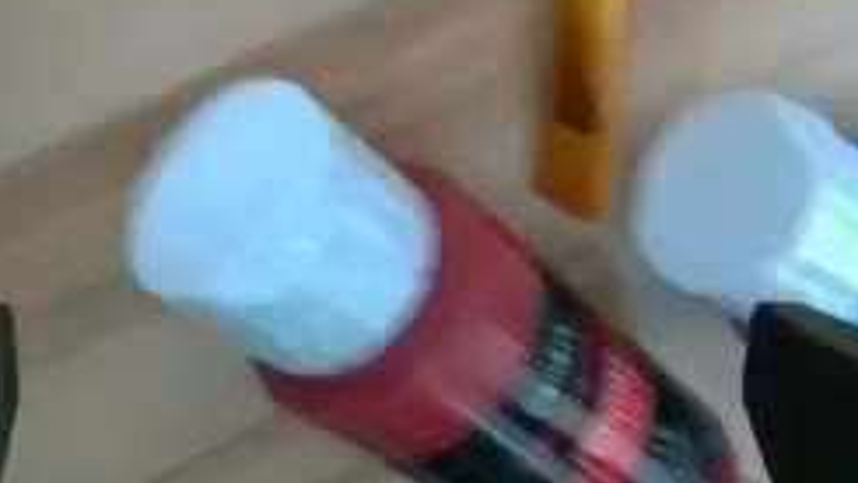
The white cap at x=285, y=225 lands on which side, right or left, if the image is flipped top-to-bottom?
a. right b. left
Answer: b
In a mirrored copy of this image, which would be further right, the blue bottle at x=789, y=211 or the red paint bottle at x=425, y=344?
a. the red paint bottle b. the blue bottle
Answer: a
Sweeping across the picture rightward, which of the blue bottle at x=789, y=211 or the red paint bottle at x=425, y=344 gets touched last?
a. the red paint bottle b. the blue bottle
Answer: b
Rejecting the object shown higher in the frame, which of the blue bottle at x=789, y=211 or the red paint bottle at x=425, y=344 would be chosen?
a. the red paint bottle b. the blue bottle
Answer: a
